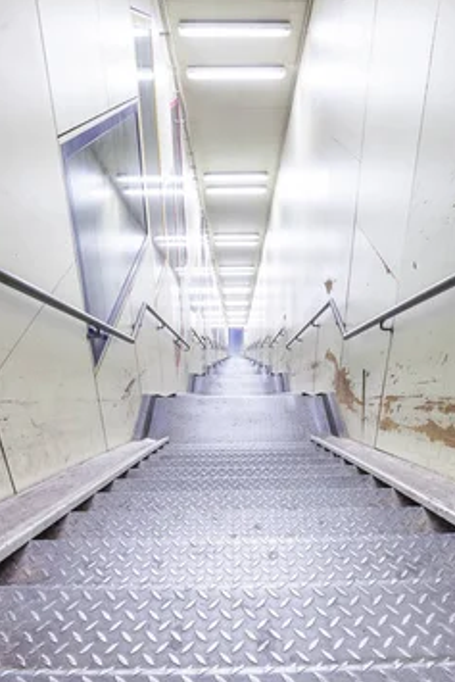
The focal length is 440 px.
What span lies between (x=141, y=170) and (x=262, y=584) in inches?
195

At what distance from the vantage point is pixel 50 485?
2.20 m

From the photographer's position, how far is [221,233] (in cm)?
1501

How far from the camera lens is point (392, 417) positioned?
292cm

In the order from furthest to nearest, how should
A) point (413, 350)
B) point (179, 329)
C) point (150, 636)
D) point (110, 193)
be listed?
point (179, 329)
point (110, 193)
point (413, 350)
point (150, 636)

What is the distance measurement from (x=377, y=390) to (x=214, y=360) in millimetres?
12691

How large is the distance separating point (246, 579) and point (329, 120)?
534cm

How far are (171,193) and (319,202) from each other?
2.62 m

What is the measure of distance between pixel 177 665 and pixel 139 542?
2.10 feet

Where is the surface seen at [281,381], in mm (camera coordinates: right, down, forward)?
(1102, 881, 8792)

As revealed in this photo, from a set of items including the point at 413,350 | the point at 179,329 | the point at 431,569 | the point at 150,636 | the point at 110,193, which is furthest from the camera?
the point at 179,329

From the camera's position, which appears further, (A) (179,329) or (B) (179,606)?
(A) (179,329)

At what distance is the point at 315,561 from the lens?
1335 millimetres

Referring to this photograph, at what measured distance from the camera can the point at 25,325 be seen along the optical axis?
2.33 meters

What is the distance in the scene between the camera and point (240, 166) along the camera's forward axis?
35.2 feet

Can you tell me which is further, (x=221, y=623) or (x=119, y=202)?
(x=119, y=202)

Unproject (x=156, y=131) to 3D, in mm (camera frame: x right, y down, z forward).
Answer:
(-902, -2653, 6225)

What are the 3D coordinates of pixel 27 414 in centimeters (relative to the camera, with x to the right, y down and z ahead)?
(-101, 39, 225)

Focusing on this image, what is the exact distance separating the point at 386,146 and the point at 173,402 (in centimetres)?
311

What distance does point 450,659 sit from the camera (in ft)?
2.72

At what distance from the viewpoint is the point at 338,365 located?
449 centimetres

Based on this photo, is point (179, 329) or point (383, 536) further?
point (179, 329)

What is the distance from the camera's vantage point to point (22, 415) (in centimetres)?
220
